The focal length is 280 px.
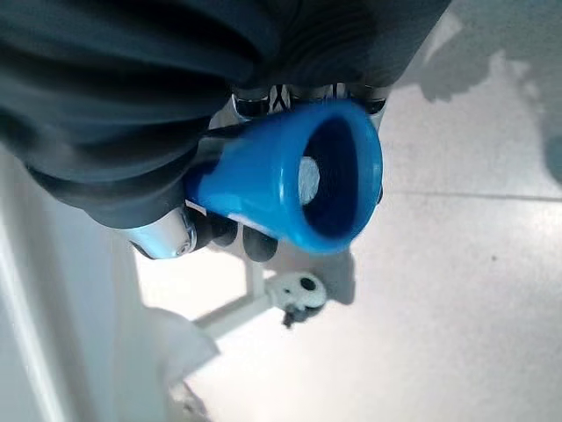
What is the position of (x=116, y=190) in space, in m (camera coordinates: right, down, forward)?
(-0.040, -0.009, 0.073)

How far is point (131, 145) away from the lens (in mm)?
63

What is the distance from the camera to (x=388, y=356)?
2.116 feet

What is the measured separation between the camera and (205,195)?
9.2 cm

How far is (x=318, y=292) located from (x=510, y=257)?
0.373m

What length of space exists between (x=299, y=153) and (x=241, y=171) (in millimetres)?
17

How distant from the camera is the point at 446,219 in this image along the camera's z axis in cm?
48.9

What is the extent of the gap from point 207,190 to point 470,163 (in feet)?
1.645

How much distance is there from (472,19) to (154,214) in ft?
1.778

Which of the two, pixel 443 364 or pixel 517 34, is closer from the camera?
pixel 517 34

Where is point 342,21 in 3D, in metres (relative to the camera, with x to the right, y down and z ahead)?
(0.018, -0.050, 0.068)

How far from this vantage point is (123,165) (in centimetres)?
6.4

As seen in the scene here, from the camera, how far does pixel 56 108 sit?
5.0cm

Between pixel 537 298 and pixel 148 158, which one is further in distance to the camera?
pixel 537 298

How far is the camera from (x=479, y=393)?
1.689ft

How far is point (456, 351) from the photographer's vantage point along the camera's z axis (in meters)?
0.530

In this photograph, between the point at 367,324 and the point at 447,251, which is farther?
the point at 367,324

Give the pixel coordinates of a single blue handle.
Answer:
(291, 180)
